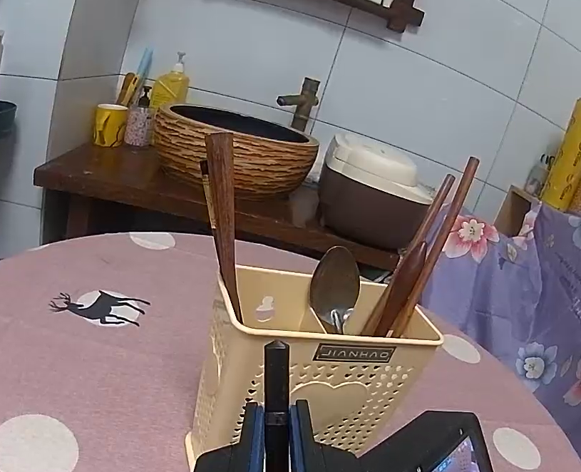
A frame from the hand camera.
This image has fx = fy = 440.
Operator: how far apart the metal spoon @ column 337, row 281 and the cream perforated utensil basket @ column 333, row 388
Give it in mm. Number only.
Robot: 74
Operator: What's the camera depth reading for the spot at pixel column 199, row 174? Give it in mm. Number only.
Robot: 881
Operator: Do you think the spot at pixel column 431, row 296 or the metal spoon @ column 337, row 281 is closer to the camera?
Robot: metal spoon @ column 337, row 281
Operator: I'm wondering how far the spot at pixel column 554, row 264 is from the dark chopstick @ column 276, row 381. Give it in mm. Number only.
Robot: 1166
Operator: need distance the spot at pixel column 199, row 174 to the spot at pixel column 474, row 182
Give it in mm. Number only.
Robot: 910
